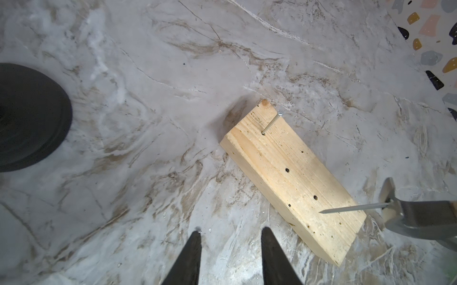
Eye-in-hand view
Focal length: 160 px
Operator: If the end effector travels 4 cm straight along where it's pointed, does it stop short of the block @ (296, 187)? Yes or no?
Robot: yes
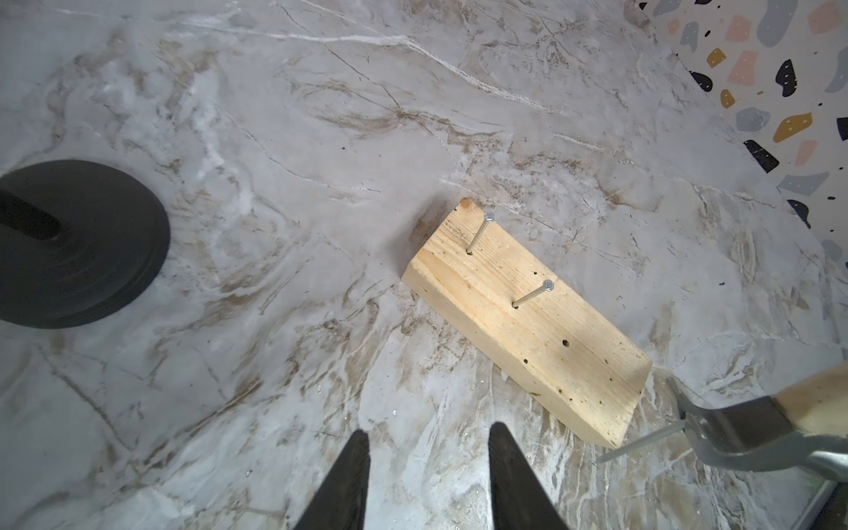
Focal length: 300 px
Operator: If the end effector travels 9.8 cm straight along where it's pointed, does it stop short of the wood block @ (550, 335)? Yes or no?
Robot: yes
